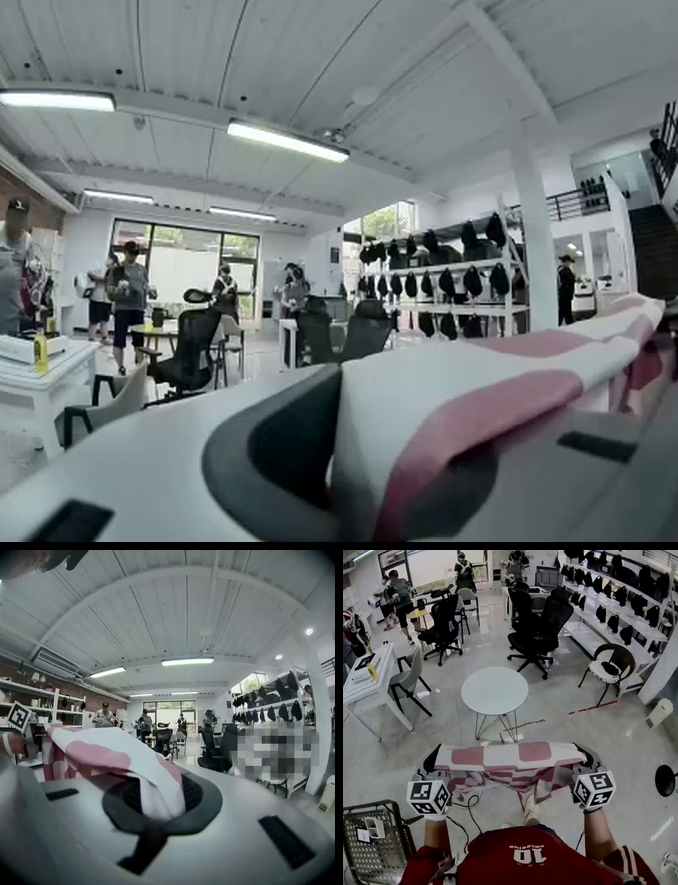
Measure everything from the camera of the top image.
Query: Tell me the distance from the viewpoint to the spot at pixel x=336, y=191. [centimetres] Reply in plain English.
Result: The depth of the spot at pixel x=336, y=191 is 399.7 cm.
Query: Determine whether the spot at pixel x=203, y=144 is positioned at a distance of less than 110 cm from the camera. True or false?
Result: False
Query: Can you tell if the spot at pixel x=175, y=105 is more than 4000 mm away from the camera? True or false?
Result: False
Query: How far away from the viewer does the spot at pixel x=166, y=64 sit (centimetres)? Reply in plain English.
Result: The depth of the spot at pixel x=166, y=64 is 127.1 cm.
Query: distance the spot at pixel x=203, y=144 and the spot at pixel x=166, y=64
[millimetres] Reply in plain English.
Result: As the crow flies, the spot at pixel x=203, y=144 to the spot at pixel x=166, y=64 is 1242 mm.
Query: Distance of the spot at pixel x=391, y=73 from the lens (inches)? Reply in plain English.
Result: Looking through the camera, the spot at pixel x=391, y=73 is about 60.0 in away.
